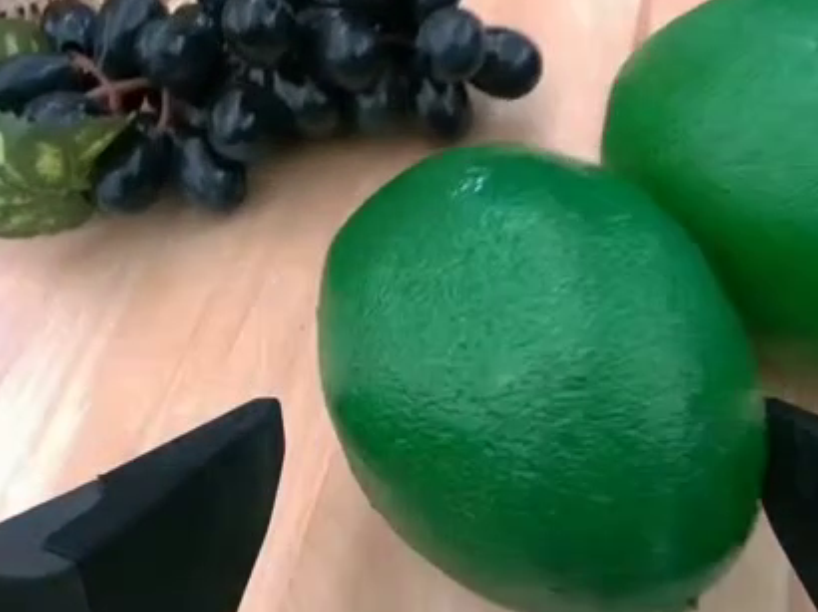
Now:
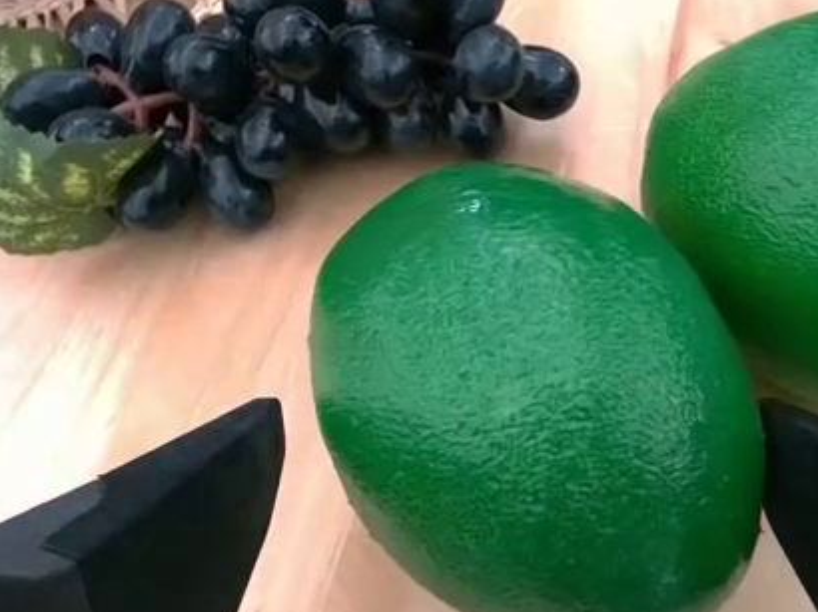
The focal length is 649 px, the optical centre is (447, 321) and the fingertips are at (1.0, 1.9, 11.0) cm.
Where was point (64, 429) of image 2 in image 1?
[40, 411]
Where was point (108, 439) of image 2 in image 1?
[83, 420]
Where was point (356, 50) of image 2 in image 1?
[322, 33]
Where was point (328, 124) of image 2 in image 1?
[297, 106]
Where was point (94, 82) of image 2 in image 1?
[68, 68]
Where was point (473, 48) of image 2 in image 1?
[435, 29]
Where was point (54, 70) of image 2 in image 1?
[29, 57]
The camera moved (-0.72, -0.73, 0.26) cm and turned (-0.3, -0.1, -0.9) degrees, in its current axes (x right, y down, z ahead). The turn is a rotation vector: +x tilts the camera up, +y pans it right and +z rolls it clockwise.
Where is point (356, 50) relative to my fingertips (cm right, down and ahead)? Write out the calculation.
Same point in image 1: (322, 33)
Lens distortion: small
Corrected for the turn = (322, 33) rotated by (0.3, 0.1, 0.9) degrees = (327, 27)
Disparity in x = 327 − 356 = -29 px
Pixels from centre = 327 − 447 = -120 px
Depth = (focal length × move right − pixels from centre × move ahead) / disparity = (649 × (-0.72) − (-120) × 0.26) / (-29) = (-467.28 − (-31.2)) / (-29) = -436.08 / (-29) = 15.0 cm
Right of the camera = (x − centre x) × depth / focal length = (356 − 447) × 15.0 / 649 = -2.1 cm
Down from the camera = (y − centre y) × depth / focal length = (50 − 321) × 15.0 / 649 = -6.3 cm
From the fingertips = (right, down, depth) − fingertips = (-2.1, -6.3, 15.0) − (1.0, 1.9, 11.0) = (-3.1, -8.2, 4.0) cm
Is that point where the fingertips would close? no
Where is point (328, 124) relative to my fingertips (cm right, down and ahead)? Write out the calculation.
Same point in image 1: (297, 106)
Lens distortion: small
Corrected for the turn = (297, 106) rotated by (0.3, 0.1, 0.9) degrees = (301, 100)
Disparity in x = 301 − 328 = -27 px
Pixels from centre = 301 − 447 = -146 px
Depth = (focal length × move right − pixels from centre × move ahead) / disparity = (649 × (-0.72) − (-146) × 0.26) / (-27) = (-467.28 − (-37.96)) / (-27) = -429.32 / (-27) = 15.9 cm
Right of the camera = (x − centre x) × depth / focal length = (328 − 447) × 15.9 / 649 = -2.9 cm
Down from the camera = (y − centre y) × depth / focal length = (124 − 321) × 15.9 / 649 = -4.8 cm
From the fingertips = (right, down, depth) − fingertips = (-2.9, -4.8, 15.9) − (1.0, 1.9, 11.0) = (-3.9, -6.7, 4.9) cm
Is that point where the fingertips would close? no
